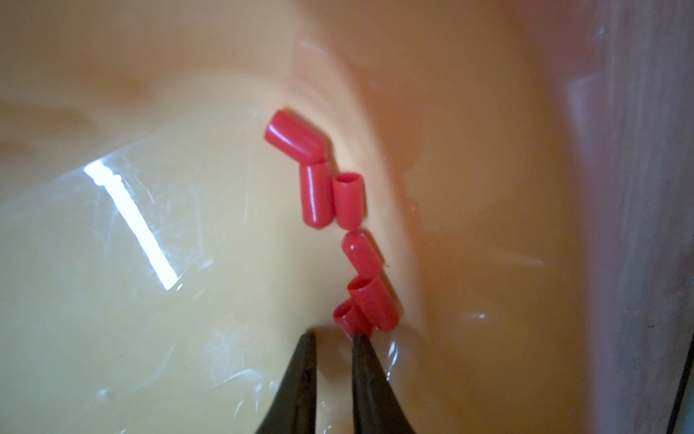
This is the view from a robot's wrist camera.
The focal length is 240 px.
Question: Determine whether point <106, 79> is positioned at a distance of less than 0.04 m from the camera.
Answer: no

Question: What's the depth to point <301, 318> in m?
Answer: 0.096 m

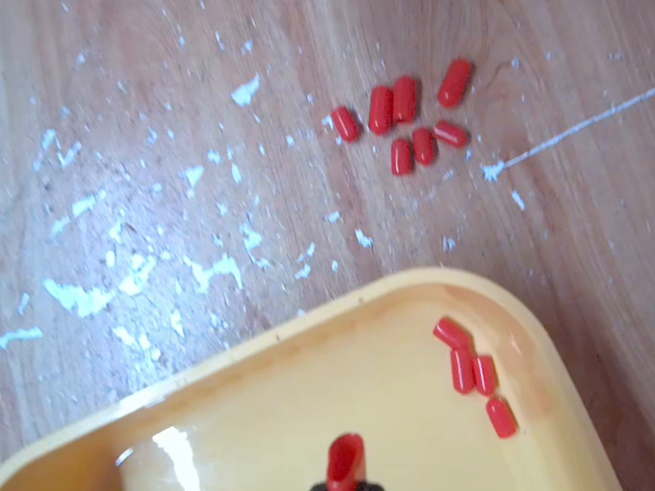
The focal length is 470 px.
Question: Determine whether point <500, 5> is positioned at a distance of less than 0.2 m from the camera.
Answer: no

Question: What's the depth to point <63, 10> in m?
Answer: 0.289 m

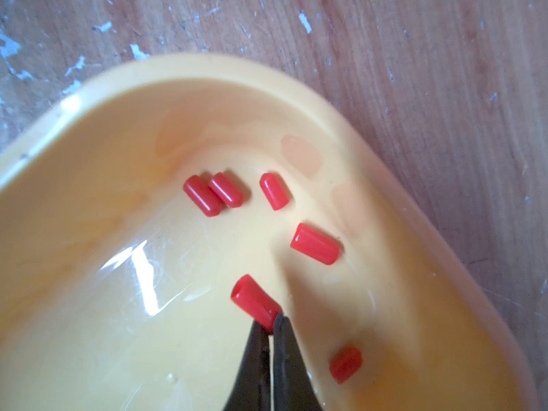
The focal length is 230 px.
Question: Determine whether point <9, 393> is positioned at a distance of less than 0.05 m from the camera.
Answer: no

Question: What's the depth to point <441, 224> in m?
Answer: 0.128 m

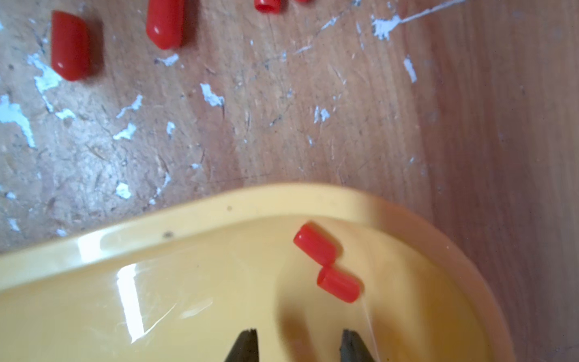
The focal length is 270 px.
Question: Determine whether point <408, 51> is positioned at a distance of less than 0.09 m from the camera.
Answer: no

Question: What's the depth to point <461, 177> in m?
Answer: 0.121 m

